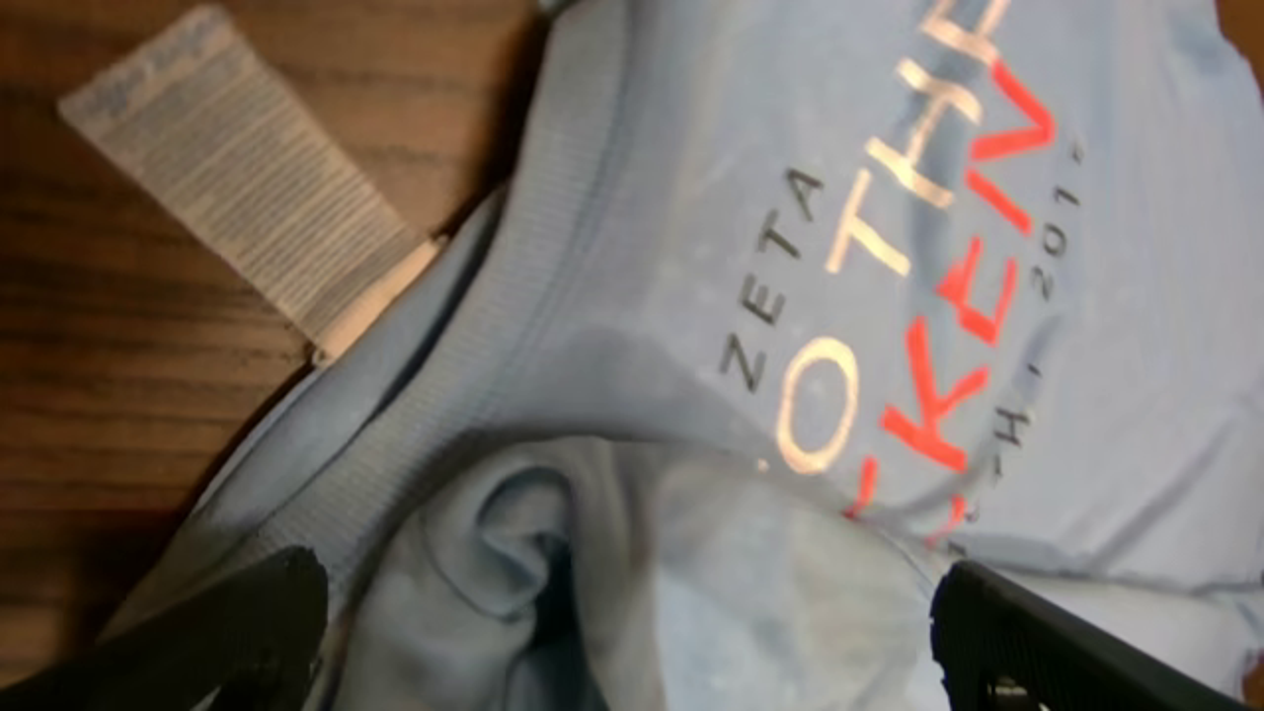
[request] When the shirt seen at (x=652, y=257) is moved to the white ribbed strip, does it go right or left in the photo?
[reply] Left
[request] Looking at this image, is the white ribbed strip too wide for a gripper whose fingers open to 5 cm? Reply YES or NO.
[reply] NO
